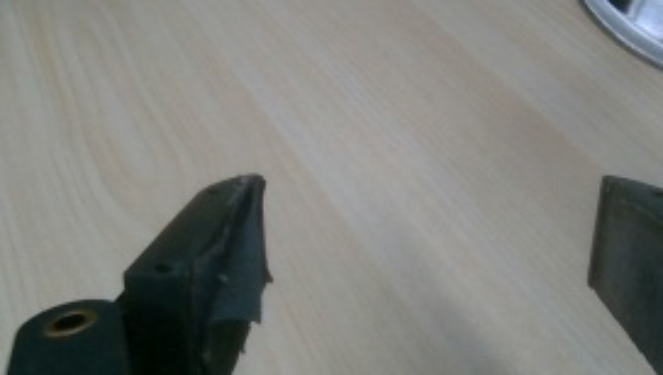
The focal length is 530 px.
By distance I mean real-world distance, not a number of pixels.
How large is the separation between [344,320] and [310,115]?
3.09 inches

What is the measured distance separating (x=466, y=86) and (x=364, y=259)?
3.09 inches

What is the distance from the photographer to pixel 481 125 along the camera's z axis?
18.6cm

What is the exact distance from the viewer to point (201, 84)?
8.43 inches

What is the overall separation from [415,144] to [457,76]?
3.6 cm

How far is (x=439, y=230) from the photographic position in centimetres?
16.7

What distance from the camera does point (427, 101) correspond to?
0.194 meters

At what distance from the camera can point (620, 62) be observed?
0.191 m

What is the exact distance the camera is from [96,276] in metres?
0.177

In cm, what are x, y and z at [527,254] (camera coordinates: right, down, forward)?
(6.1, 2.1, 15.9)

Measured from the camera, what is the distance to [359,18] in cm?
22.2

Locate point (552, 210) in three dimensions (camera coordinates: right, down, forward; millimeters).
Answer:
(71, 8, 165)

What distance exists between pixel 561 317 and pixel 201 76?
6.26 inches

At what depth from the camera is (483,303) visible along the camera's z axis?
0.504ft

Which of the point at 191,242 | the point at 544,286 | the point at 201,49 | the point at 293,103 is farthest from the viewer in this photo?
the point at 201,49

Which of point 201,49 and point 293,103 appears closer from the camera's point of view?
point 293,103

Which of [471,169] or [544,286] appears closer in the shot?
[544,286]

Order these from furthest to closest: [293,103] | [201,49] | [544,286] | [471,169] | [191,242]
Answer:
1. [201,49]
2. [293,103]
3. [471,169]
4. [544,286]
5. [191,242]

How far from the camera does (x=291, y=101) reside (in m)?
0.203

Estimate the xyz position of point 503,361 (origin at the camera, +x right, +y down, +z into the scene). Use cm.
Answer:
(4.8, 4.8, 14.4)

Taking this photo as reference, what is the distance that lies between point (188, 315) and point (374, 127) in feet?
0.436
